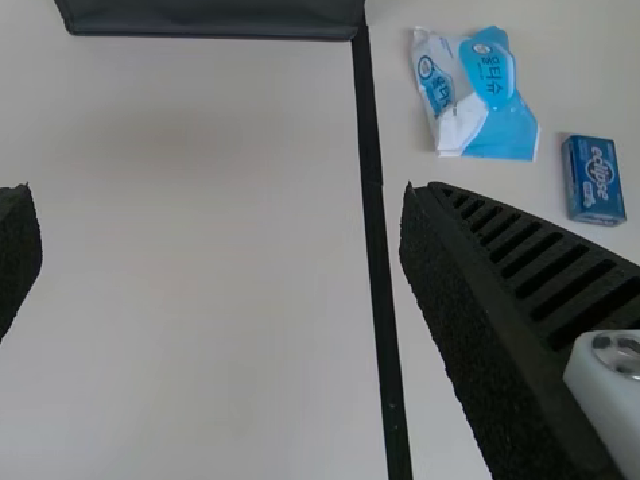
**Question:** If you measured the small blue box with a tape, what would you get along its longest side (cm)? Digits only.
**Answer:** 8.1

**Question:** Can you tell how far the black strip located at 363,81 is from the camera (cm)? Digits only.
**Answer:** 51.5

